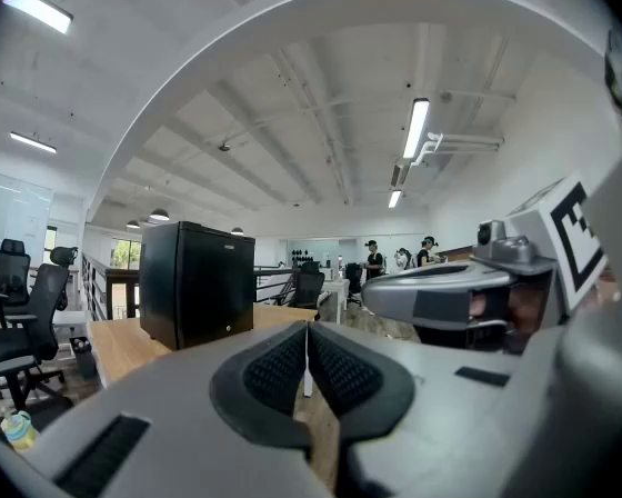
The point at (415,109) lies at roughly 1.5 m from the camera.
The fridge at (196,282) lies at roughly 0.5 m from the camera.
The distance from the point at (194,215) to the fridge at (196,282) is 7.1 m.
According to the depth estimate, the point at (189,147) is 3.1 m from the camera.
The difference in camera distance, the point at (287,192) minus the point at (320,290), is 3.9 m.
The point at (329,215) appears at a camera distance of 6.0 m.
